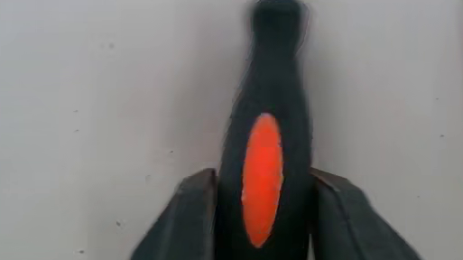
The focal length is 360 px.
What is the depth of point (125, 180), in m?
0.111
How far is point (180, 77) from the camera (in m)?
0.117
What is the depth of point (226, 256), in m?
0.081
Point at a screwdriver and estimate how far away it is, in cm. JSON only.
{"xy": [264, 181], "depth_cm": 8.2}
